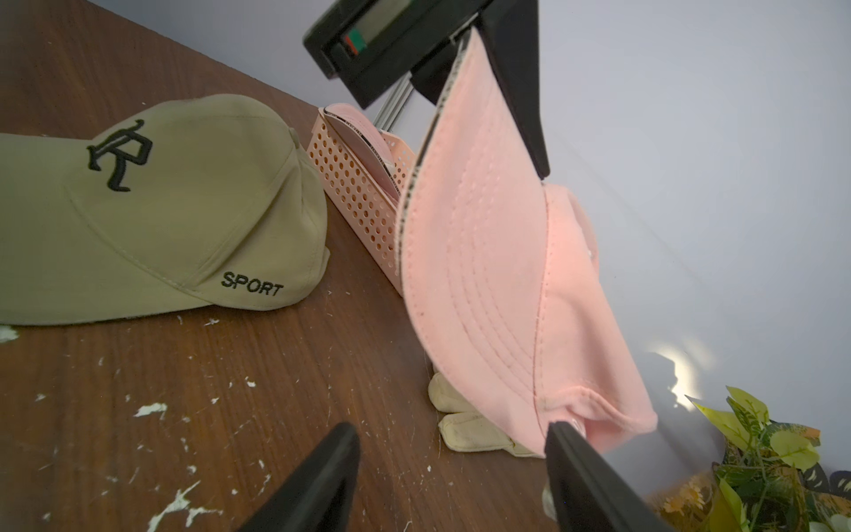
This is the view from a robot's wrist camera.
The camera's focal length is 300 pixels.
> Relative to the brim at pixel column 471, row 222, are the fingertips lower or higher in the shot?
Lower
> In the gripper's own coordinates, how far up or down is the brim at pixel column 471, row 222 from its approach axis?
55 millimetres up
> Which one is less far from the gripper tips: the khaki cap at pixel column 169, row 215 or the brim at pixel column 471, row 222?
The brim
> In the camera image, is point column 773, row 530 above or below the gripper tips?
Below
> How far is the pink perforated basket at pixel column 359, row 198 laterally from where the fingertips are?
118 millimetres to the left
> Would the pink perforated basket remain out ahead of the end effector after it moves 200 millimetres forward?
Yep
